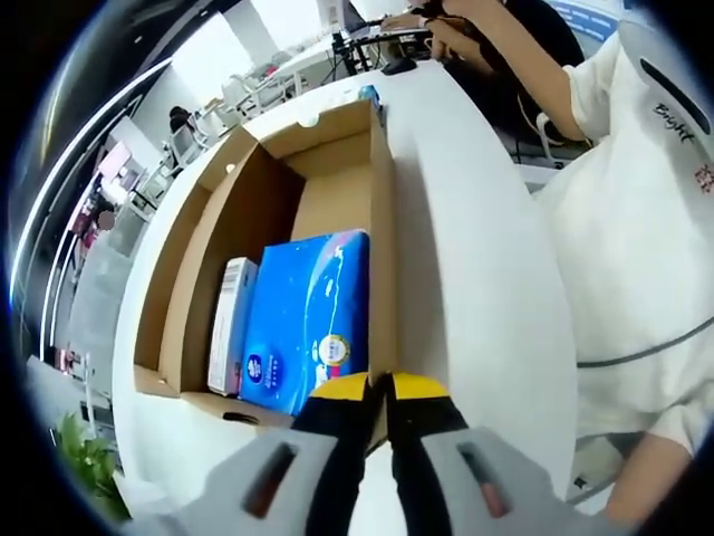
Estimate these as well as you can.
In this picture, how far from the camera is pixel (493, 151) (inches)? A rough figure will do.
10 inches

Please tell me the depth of pixel (431, 83) as seen from the camera. [inches] A rough figure will do.
15 inches

Is pixel (182, 225) at a shallower depth than pixel (475, 426)?
no

I wonder if pixel (252, 231) is further away from the camera than pixel (228, 341).
yes

Distance of pixel (475, 426) relative to pixel (431, 83) (inches)? A rough figure will do.
23 inches

What's the depth to pixel (242, 433) (inches)? A rough figure will do.
7 inches

